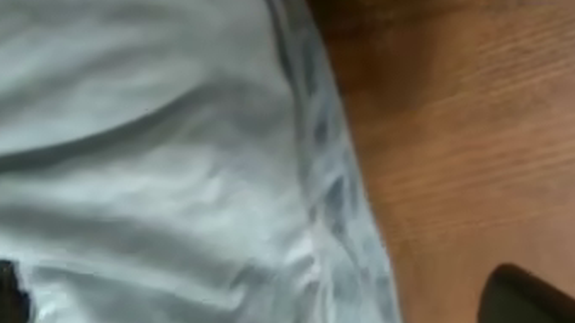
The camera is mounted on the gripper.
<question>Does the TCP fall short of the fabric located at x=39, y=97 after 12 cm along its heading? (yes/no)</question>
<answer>No.</answer>
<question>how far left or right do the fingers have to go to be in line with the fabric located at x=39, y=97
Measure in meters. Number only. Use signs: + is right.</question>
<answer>-0.067</answer>
